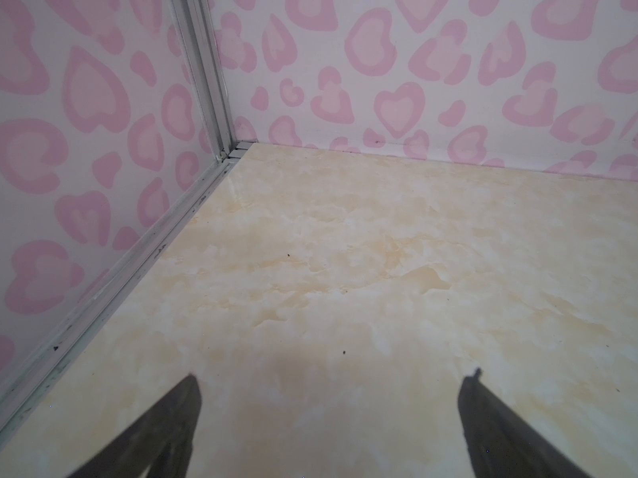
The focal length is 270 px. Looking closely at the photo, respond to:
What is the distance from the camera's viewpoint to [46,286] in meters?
0.264

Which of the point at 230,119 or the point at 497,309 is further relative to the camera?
the point at 230,119

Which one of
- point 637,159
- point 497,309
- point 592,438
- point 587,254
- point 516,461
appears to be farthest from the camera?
point 637,159

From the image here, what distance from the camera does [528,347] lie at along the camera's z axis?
0.665ft

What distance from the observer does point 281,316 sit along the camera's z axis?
0.227m

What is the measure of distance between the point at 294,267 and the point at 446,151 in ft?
1.050

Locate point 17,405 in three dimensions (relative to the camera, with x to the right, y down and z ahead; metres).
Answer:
(-0.233, 0.121, 0.215)

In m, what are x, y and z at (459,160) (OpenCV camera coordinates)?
(0.229, -0.120, 0.427)

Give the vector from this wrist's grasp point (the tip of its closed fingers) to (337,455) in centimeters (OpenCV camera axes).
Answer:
(0.9, 7.2, 6.7)

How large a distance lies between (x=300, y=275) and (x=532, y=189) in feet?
1.073

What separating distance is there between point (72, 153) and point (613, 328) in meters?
0.507

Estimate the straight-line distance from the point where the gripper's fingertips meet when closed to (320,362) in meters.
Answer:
0.111

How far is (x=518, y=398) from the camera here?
17.8cm

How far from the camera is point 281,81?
41.6cm

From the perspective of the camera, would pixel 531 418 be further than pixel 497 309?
No

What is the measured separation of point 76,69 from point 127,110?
56 mm

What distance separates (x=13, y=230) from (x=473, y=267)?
1.347 ft

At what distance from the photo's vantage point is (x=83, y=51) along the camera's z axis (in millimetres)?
267

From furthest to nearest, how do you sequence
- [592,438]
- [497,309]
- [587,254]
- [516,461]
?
1. [587,254]
2. [497,309]
3. [592,438]
4. [516,461]

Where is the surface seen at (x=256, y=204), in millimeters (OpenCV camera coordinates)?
(-76, -40, 334)

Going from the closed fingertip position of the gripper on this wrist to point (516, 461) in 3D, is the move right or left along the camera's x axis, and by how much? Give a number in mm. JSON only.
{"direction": "right", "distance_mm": 46}

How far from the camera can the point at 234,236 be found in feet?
0.965

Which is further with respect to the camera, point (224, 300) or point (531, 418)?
point (224, 300)

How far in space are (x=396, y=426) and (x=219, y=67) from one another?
1.576 feet

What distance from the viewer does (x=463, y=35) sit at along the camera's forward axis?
33.1cm

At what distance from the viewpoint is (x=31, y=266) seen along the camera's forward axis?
25.0 cm

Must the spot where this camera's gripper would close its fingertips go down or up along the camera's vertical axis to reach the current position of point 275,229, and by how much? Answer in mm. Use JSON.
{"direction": "up", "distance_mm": 61}
